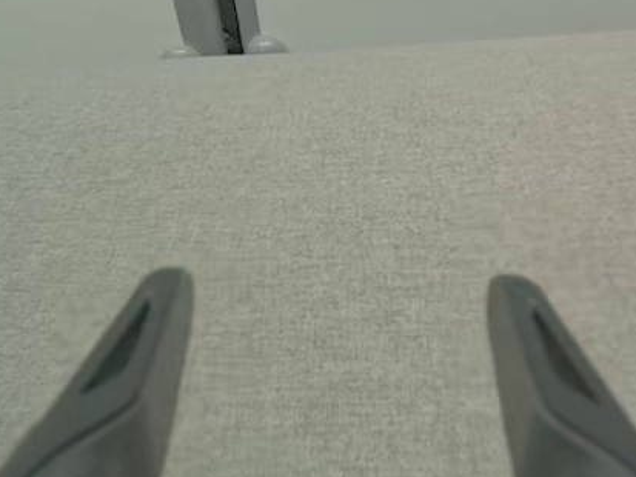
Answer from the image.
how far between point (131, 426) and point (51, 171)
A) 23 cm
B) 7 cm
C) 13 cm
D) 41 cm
A

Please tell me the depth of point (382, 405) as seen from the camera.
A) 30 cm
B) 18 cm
B

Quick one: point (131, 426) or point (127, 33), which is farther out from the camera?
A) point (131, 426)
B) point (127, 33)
B

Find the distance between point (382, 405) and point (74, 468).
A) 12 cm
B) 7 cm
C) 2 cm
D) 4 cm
A

